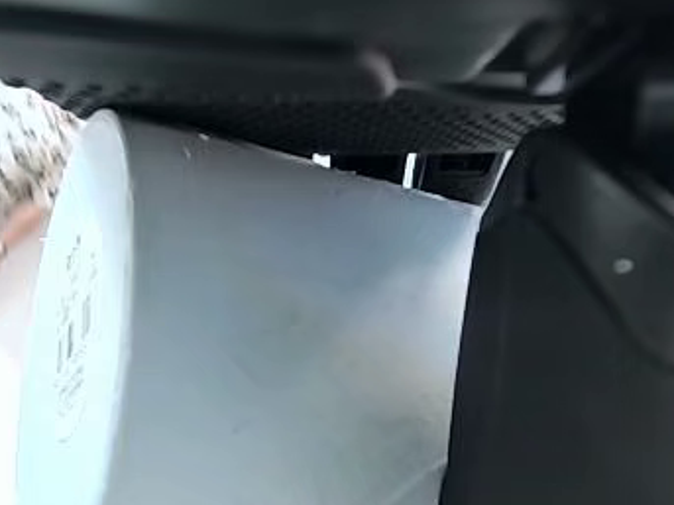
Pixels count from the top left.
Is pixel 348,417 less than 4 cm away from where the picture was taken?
No
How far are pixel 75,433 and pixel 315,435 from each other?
2.8 cm
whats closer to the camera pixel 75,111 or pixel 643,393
Pixel 643,393
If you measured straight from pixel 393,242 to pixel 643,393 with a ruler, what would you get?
3.5 cm
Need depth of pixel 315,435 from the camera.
6.6 cm
